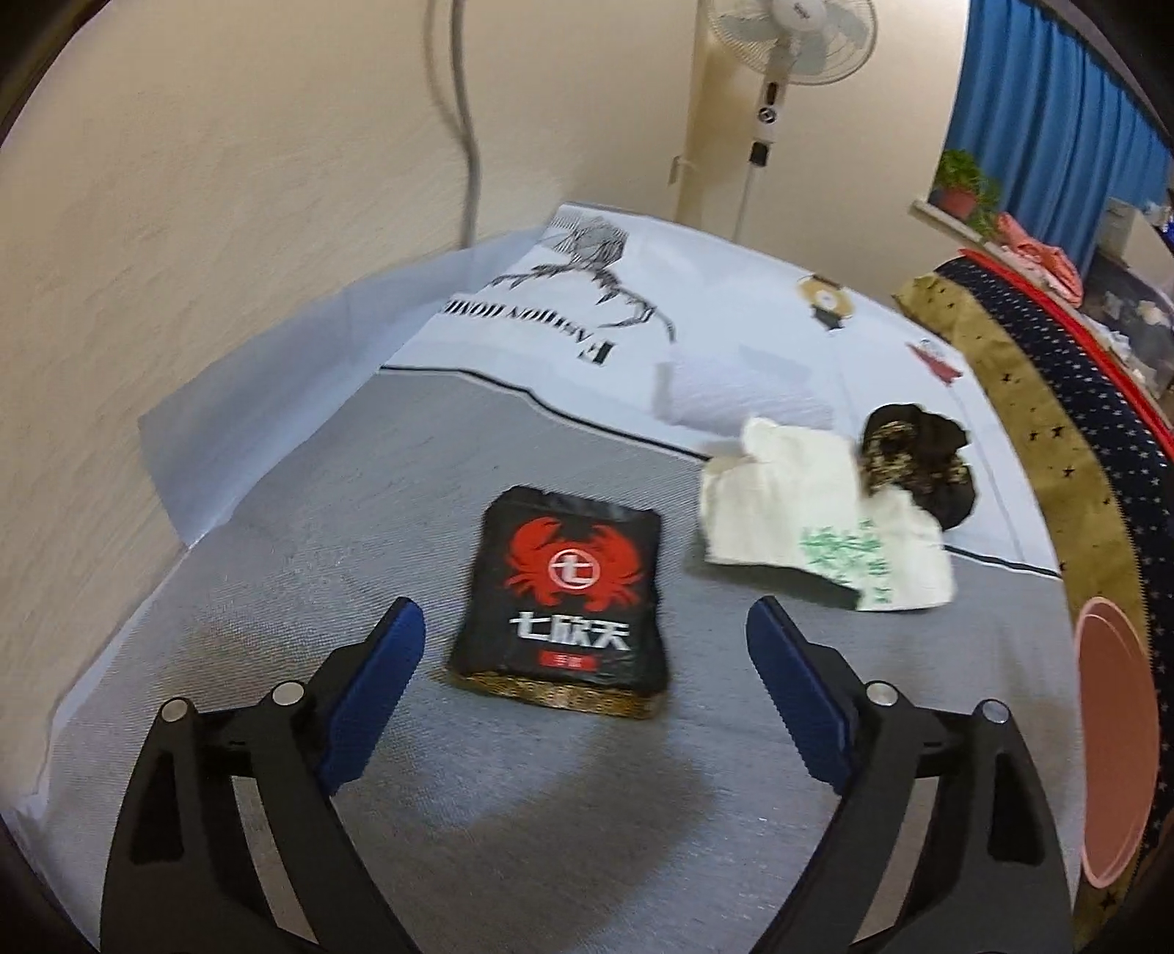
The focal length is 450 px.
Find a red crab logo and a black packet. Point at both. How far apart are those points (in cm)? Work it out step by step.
Red crab logo: pixel (601, 568), depth ≈ 15.7 cm
Black packet: pixel (560, 627), depth ≈ 13.7 cm
Difference across the image ≈ 2.0 cm
Depth difference = 15.7 − 13.7 = 2.0 cm
Total distance = √(difference across the image² + depth difference²) = √(2.0² + 2.0²) = 2.8 cm
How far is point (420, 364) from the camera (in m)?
0.238
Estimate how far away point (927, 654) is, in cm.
14.6
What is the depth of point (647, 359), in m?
0.267
